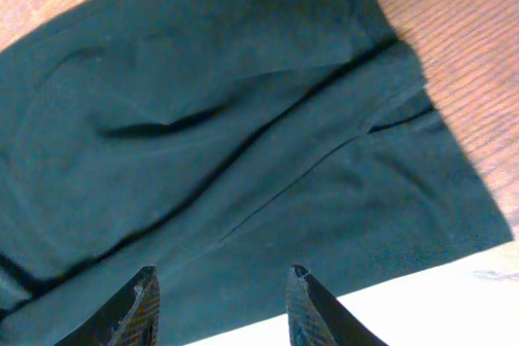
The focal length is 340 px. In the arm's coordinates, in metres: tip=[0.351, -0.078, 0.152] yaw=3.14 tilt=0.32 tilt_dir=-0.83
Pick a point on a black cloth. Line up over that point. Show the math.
Black cloth: at (199, 135)
Where the gripper would land: (270, 181)
Error right in the picture ≈ -0.055 m
Error up in the picture ≈ 0.030 m
Picture right, in the arm's axes = (cos(yaw), sin(yaw)) = (cos(3.14), sin(3.14)) = (-1.000, 0.002)
Picture up, in the arm's axes = (-sin(yaw), cos(yaw)) = (-0.002, -1.000)
Move = error right × picture right + error up × picture up = -0.055 × (-1.000, 0.002) + 0.030 × (-0.002, -1.000) = (0.055, -0.030) m
New position = tip + move = (0.351, -0.078) + (0.055, -0.030) = (0.406, -0.108) m
Distance to move = √(0.055² + (-0.030)²) = 0.063 m
Lined up already (within 0.02 m)? 0.063 ≥ 0.02, so no
